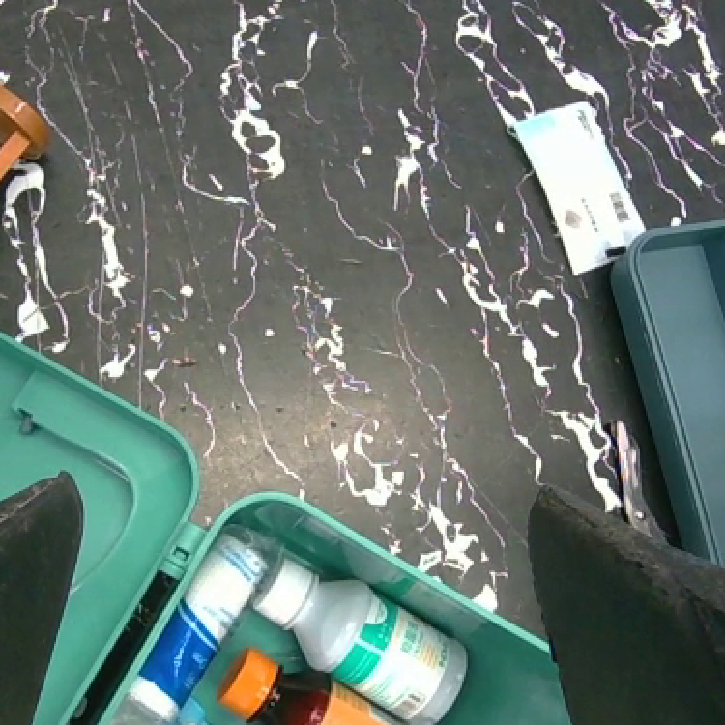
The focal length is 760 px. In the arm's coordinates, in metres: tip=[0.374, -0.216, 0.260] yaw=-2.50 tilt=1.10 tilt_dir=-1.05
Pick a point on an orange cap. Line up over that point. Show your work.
Orange cap: pixel (248, 687)
Spot straight below the gripper: (225, 527)
Gap right in the image ≈ 0.022 m
Gap up in the image ≈ -0.065 m
Image right, in the arm's axes = (cos(yaw), sin(yaw)) = (cos(-2.50), sin(-2.50)) = (-0.801, -0.598)
Image up, in the arm's axes = (-sin(yaw), cos(yaw)) = (0.598, -0.801)
Move = gap right × image right + gap up × image up = 0.022 × (-0.801, -0.598) + (-0.065) × (0.598, -0.801) = (-0.056, 0.039) m
Target = tip + move = (0.374, -0.216) + (-0.056, 0.039) = (0.318, -0.177) m
Distance to move = √((-0.056)² + 0.039²) = 0.068 m
Already lined up (within 0.02 m)? 0.068 ≥ 0.02, so no
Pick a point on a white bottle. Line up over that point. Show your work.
White bottle: pixel (376, 648)
Spot straight below the gripper: (225, 527)
Gap right in the image ≈ 0.078 m
Gap up in the image ≈ -0.049 m
Image right, in the arm's axes = (cos(yaw), sin(yaw)) = (cos(-2.50), sin(-2.50)) = (-0.801, -0.598)
Image up, in the arm's axes = (-sin(yaw), cos(yaw)) = (0.598, -0.801)
Move = gap right × image right + gap up × image up = 0.078 × (-0.801, -0.598) + (-0.049) × (0.598, -0.801) = (-0.092, -0.007) m
Target = tip + move = (0.374, -0.216) + (-0.092, -0.007) = (0.282, -0.223) m
Distance to move = √((-0.092)² + (-0.007)²) = 0.092 m
Already lined up (within 0.02 m)? 0.092 ≥ 0.02, so no
